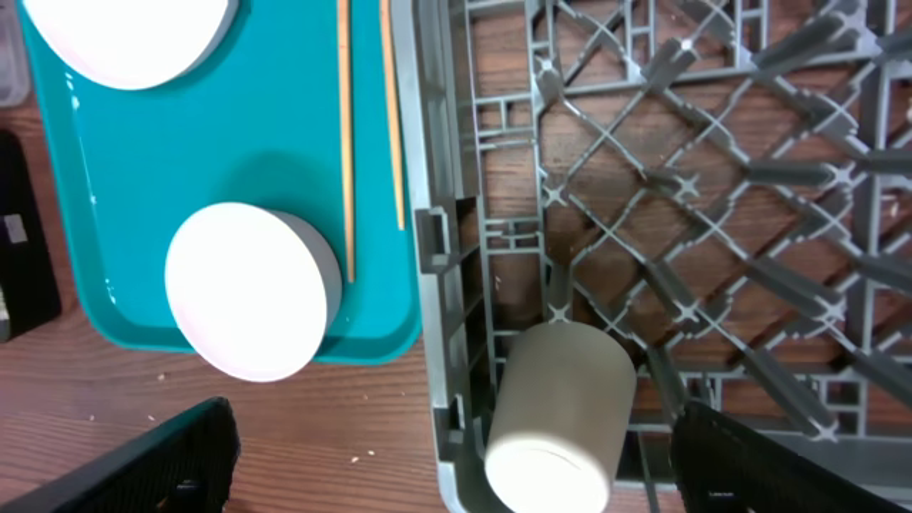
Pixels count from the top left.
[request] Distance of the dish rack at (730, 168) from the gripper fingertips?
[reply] 235 mm.
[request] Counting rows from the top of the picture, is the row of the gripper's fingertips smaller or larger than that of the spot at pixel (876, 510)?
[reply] Smaller.
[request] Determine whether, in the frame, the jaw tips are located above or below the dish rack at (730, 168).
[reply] Below.
